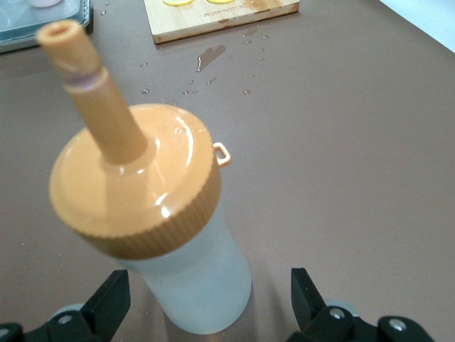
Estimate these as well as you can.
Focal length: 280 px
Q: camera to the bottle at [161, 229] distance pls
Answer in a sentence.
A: The camera sees the bottle at [161, 229] at a depth of 79 millimeters.
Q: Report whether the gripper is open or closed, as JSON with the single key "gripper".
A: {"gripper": "open"}
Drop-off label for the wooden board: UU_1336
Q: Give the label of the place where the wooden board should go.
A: UU_1336
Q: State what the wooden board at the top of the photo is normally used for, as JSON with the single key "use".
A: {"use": "cutting and preparing food"}
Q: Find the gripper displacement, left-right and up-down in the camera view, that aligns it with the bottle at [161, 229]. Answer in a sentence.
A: Aiming the tool tip at the bottle at [161, 229] without moving forward requires 9 millimeters left and 53 millimeters up.
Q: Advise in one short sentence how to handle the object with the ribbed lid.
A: Grip it gently around its body and keep it upright so nothing spills.
